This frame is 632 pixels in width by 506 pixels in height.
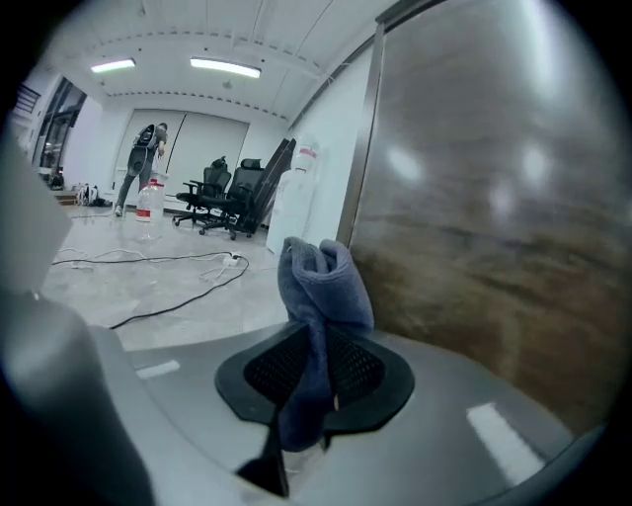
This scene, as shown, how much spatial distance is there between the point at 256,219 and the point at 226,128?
2.398m

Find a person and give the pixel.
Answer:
(149,163)

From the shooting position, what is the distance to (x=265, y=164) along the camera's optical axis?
282.9 cm

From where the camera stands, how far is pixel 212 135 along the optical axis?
2.209 meters

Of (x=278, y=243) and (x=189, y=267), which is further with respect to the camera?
(x=278, y=243)

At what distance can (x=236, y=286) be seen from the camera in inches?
25.35

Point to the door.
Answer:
[495, 217]

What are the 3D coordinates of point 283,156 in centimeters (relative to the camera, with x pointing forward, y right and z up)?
(196.8, -58.9, 141.6)

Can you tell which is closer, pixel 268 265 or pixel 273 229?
pixel 268 265

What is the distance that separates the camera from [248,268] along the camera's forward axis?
0.879 metres

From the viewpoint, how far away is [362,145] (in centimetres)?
11.1

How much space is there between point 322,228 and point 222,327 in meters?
0.987

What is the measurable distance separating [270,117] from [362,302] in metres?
4.089

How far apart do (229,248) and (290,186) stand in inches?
30.30

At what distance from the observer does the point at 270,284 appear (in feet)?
2.520

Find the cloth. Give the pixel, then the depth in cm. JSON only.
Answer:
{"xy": [322, 281], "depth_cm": 9.3}

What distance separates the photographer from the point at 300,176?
4.218ft

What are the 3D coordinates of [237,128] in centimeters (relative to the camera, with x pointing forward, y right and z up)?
(239.5, -185.1, 263.5)

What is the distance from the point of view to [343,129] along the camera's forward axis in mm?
1103

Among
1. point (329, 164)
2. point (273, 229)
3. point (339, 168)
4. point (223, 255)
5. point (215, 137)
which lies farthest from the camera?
point (215, 137)
